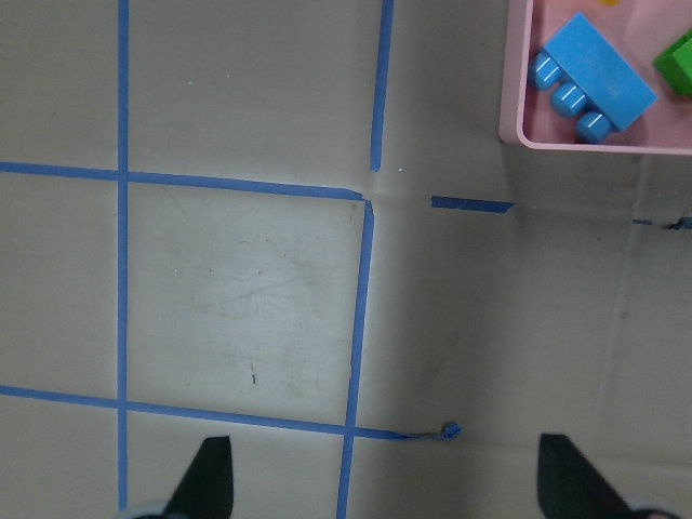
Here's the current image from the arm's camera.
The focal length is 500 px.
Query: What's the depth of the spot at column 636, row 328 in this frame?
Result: It's 46.9 cm away.
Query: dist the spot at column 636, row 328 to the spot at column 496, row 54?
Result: The distance is about 28.3 cm.
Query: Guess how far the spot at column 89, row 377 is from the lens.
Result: The camera is 52.1 cm from the spot at column 89, row 377.
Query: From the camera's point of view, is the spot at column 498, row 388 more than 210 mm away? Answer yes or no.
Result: yes
